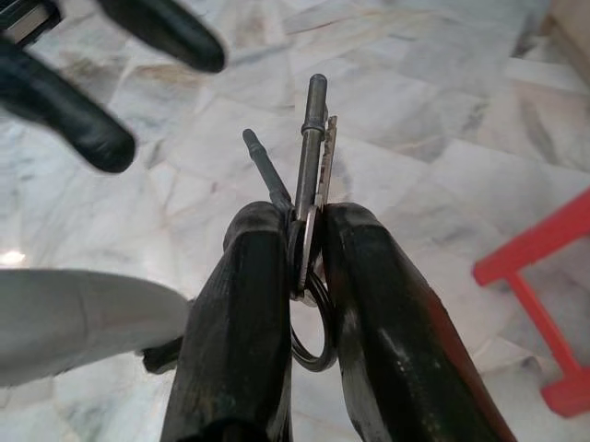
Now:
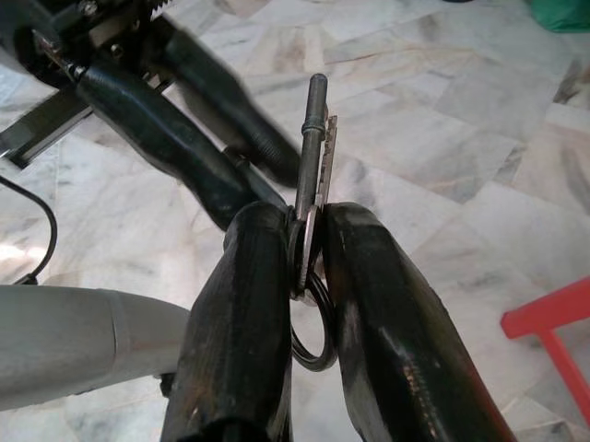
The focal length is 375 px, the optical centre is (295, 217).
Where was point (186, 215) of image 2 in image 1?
[158, 200]
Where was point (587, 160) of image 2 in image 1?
[545, 111]
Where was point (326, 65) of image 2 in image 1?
[287, 36]
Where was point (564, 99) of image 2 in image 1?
[521, 54]
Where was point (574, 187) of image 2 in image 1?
[534, 138]
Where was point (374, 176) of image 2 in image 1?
[343, 143]
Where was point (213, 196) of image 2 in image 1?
moved
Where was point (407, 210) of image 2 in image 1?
[377, 173]
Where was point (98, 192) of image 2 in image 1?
[64, 184]
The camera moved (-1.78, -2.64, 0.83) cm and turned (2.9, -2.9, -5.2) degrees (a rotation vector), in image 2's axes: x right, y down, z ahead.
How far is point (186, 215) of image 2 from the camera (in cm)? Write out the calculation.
Same point in image 1: (158, 200)
Lens distortion: small
Without the rotation = (158, 200) rotated by (-2.9, 2.9, 5.2) degrees = (181, 208)
Shift in y = 208 - 215 = -7 px, too small to triangulate
Depth by eye ≈ 105.3 cm
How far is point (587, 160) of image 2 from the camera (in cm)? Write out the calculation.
Same point in image 1: (545, 111)
Lens distortion: small
Without the rotation = (545, 111) rotated by (-2.9, 2.9, 5.2) degrees = (578, 152)
Shift in x = 578 - 587 = -9 px, too small to triangulate
Depth by eye ≈ 106.1 cm
